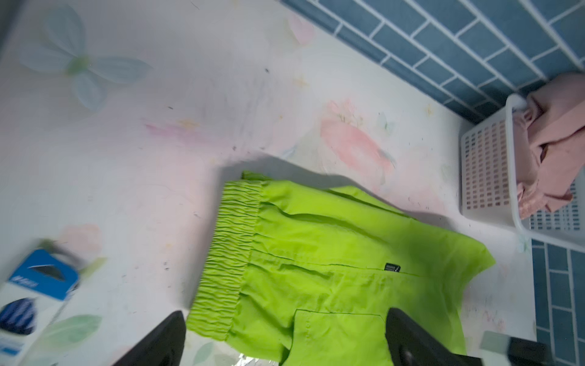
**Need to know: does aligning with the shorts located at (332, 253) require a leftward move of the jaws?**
No

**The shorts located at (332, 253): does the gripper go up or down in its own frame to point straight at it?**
Down

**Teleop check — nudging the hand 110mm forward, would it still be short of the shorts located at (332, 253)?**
Yes

